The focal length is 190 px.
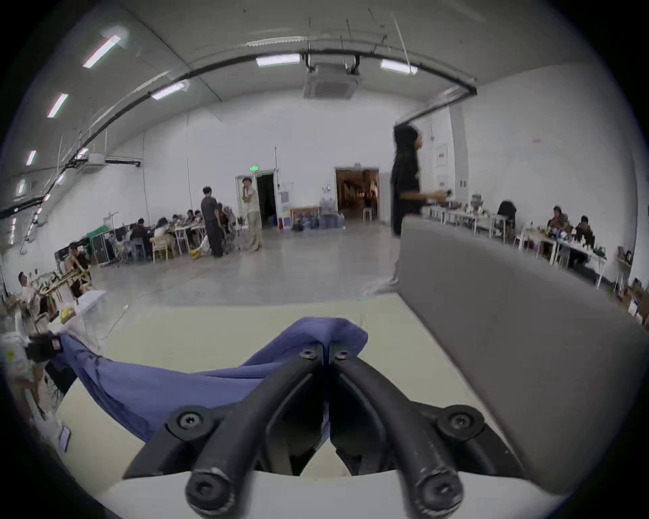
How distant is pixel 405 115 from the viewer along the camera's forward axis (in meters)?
5.43

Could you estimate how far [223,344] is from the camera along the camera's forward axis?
2.678ft

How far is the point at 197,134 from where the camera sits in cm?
512.2

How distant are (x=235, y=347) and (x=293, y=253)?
10.500 ft

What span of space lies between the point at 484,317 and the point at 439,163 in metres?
7.89

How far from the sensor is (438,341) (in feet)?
2.30

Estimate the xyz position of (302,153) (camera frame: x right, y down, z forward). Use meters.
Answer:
(-0.767, -3.629, 5.942)

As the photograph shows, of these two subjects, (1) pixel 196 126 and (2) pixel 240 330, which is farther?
(1) pixel 196 126

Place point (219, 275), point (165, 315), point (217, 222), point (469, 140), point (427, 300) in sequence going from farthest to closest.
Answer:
1. point (469, 140)
2. point (217, 222)
3. point (219, 275)
4. point (165, 315)
5. point (427, 300)

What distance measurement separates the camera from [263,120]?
5.36 metres

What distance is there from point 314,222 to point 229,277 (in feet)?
12.29

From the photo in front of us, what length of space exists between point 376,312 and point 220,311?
3.164ft

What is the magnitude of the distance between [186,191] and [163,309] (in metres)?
6.83

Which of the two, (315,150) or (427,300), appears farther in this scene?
(315,150)

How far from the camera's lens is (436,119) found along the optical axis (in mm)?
5351

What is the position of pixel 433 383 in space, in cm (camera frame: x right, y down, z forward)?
(39.9, 45.4, 53.2)

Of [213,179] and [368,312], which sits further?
[213,179]

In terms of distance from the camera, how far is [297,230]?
6226mm

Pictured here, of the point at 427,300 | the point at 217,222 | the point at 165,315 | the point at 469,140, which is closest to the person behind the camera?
the point at 427,300

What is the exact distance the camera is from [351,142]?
594.5 centimetres

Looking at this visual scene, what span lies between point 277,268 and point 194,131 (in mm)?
6674

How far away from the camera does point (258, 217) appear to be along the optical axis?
4169 millimetres

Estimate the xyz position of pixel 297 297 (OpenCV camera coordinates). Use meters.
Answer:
(-0.328, 0.456, 2.282)
